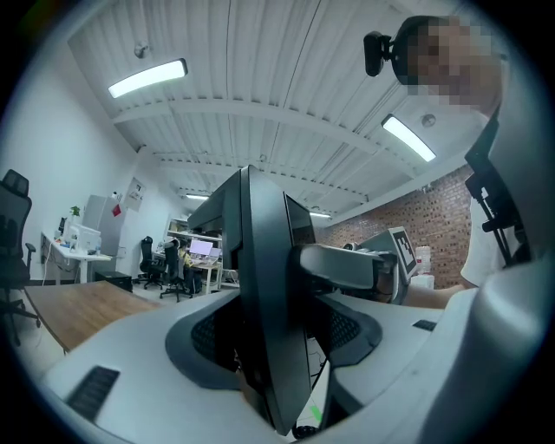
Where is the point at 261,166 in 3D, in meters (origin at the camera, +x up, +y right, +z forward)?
(1.102, -0.322, 2.611)

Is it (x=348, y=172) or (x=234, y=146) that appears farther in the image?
(x=348, y=172)

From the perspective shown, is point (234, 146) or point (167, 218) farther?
point (167, 218)

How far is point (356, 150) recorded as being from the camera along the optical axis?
1.863 meters

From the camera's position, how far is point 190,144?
1995 mm

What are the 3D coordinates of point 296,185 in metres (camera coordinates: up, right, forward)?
(0.788, 0.438, 2.909)

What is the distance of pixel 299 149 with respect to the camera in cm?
206.6

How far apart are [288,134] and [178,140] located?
6.578 ft

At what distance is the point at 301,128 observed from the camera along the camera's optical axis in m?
1.666

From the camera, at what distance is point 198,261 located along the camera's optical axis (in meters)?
2.557

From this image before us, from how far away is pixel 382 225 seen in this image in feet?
8.457

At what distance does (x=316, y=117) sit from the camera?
144.2cm

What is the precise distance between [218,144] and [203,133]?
1.039 ft

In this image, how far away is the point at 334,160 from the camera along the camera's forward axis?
2202 mm

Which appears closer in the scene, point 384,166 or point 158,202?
point 384,166

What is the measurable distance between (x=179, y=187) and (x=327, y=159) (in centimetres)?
437.0

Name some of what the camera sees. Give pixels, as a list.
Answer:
- telephone [260,303]

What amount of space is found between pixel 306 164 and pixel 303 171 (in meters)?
0.222
